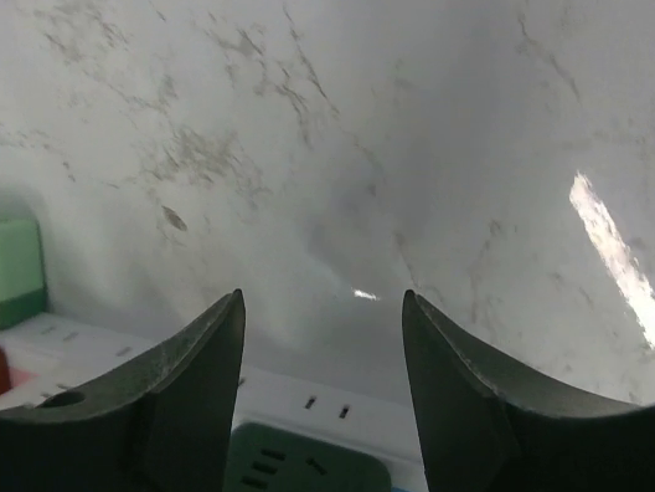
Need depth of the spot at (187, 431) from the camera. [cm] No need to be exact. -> 9
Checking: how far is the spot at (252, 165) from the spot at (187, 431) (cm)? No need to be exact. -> 11
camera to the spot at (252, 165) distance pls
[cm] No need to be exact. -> 18
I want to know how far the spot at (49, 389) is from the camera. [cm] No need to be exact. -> 19
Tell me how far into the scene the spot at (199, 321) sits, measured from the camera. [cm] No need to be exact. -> 12
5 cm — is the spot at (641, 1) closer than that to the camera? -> No
